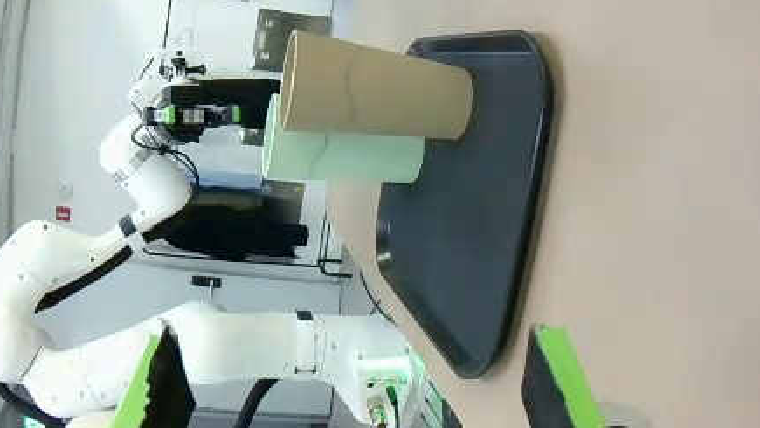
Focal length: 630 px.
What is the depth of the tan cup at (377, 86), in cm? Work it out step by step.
Physical size ≈ 7.0 cm
Opposite edges: (374, 133), (380, 49)
Size in the image = sqrt((380 - 374)^2 + (133 - 49)^2) = 84 px
Distance = focal length * physical size / size in the image = 630 * 7.0 / 84 = 52.5 cm
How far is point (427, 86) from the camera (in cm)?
52.0
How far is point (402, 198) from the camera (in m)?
0.696
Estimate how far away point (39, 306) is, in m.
0.959
